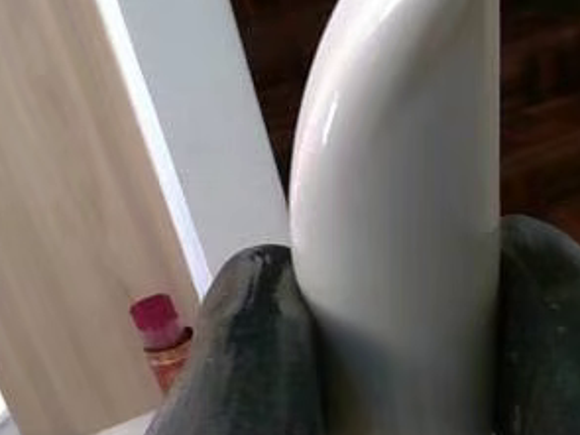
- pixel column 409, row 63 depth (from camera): 0.064 m
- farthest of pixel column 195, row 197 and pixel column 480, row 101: Pixel column 195, row 197
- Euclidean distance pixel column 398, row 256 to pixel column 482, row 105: 0.015 m
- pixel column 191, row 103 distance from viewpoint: 1.067 m
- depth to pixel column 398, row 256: 0.073 m
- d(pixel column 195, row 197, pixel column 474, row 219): 1.038 m
